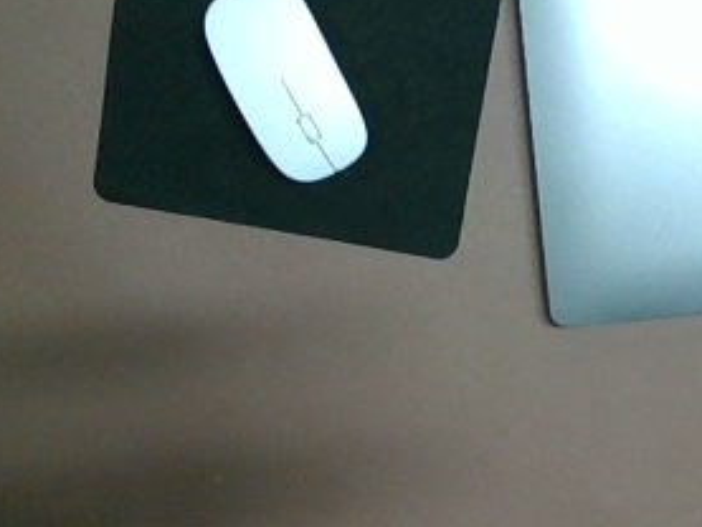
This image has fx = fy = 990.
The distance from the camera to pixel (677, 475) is 21.4 inches.
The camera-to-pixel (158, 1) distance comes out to 21.6 inches.
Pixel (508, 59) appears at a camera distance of 20.7 inches.
